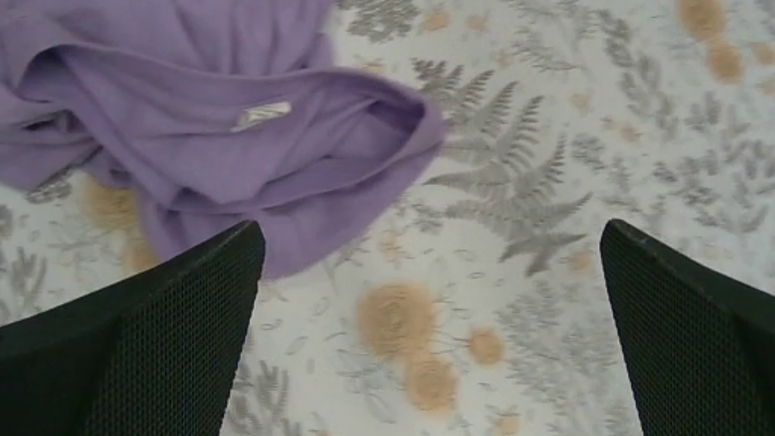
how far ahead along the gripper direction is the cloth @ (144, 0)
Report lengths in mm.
approximately 154 mm
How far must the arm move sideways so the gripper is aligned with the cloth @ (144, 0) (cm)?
13.7 cm left
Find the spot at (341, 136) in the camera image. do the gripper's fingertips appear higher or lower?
lower
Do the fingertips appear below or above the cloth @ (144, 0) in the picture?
below
